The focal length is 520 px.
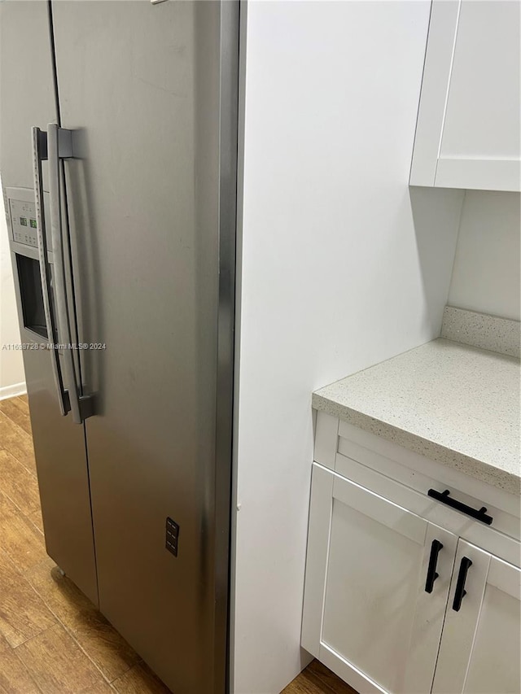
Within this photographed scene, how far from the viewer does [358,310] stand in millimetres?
1311

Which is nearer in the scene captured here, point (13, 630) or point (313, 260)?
point (313, 260)

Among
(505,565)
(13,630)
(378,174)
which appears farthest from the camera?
(13,630)

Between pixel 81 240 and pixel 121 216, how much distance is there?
176 millimetres

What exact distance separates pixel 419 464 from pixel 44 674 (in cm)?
128

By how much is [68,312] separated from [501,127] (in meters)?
1.12

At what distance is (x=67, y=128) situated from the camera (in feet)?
3.89

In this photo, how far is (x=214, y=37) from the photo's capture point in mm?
838

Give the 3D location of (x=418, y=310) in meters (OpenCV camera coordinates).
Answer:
(0.47, -0.11, 1.57)

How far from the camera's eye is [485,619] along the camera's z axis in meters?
1.09

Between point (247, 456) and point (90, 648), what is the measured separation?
1.00 metres

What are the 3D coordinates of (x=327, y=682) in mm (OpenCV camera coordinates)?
(200, 999, 1563)

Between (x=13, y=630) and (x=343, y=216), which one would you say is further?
(x=13, y=630)

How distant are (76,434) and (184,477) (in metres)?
0.49

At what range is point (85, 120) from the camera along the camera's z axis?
113 centimetres

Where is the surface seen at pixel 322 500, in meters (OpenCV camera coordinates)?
(0.16, 0.39, 1.34)

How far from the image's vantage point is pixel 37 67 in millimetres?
1221

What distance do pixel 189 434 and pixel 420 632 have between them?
0.72 meters

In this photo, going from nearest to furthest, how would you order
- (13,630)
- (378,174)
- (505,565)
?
(505,565), (378,174), (13,630)

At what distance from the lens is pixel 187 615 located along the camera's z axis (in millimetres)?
1271

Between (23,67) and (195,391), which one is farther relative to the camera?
(23,67)

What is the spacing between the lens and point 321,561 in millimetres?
1396

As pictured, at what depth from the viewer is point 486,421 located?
117cm
